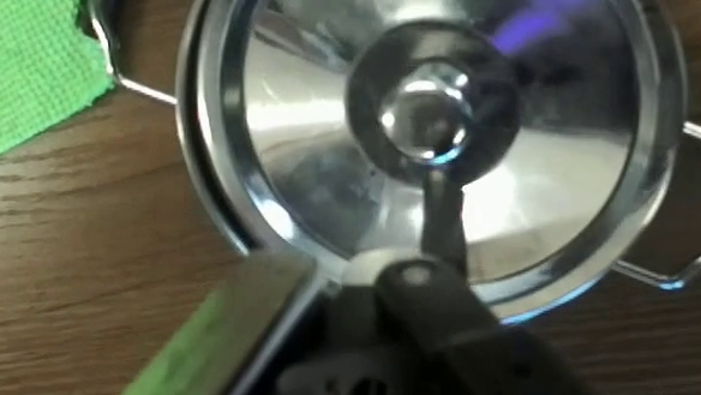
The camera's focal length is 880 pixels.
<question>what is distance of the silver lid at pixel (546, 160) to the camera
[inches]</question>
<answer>7.5 inches</answer>
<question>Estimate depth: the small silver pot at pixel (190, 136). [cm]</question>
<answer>20.5 centimetres</answer>
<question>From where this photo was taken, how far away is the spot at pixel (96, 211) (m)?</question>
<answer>0.253 metres</answer>
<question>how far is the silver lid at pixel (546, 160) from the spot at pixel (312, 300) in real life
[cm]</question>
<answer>8.9 centimetres</answer>
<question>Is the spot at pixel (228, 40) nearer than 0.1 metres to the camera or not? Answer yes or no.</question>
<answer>no</answer>
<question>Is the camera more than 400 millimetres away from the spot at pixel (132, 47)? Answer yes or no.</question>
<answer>no</answer>
